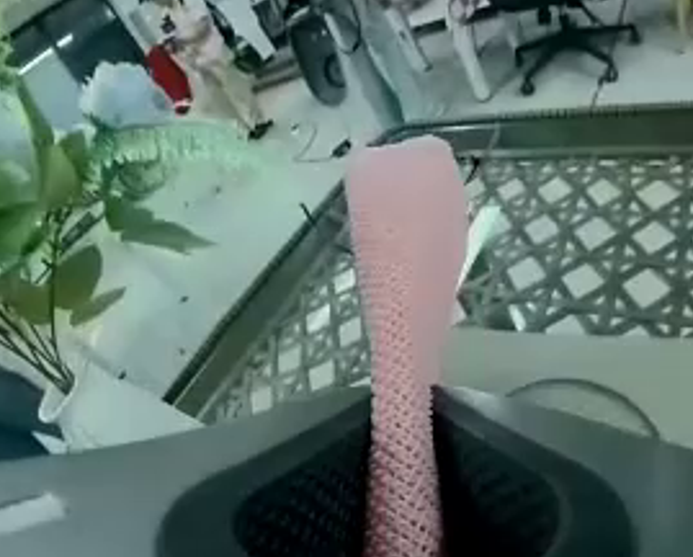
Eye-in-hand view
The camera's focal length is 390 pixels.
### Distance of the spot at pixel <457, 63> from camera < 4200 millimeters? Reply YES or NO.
YES

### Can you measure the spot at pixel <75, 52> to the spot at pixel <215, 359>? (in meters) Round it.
5.71 meters

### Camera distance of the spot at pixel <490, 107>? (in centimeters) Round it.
160 centimeters

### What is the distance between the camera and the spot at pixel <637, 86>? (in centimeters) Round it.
111 centimeters

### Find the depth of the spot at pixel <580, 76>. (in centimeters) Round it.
134 centimeters

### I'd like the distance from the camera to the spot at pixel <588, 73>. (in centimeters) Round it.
132 centimeters

